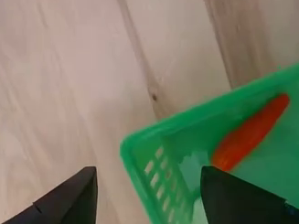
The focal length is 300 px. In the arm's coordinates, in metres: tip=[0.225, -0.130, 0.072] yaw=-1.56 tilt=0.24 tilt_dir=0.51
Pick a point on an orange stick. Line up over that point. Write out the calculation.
Orange stick: pixel (250, 132)
Going straight down, the gripper lands at: (152, 153)
Error right in the image ≈ 0.055 m
Error up in the image ≈ 0.010 m
Image right, in the arm's axes = (cos(yaw), sin(yaw)) = (cos(-1.56), sin(-1.56)) = (0.011, -1.000)
Image up, in the arm's axes = (-sin(yaw), cos(yaw)) = (1.000, 0.011)
Move = error right * image right + error up * image up = 0.055 * (0.011, -1.000) + 0.010 * (1.000, 0.011) = (0.011, -0.055) m
New position = tip + move = (0.225, -0.130) + (0.011, -0.055) = (0.236, -0.185) m
Distance to move = sqrt(0.011^2 + (-0.055)^2) = 0.056 m
Lined up to begin with (within 0.02 m)? 0.056 >= 0.02, so no
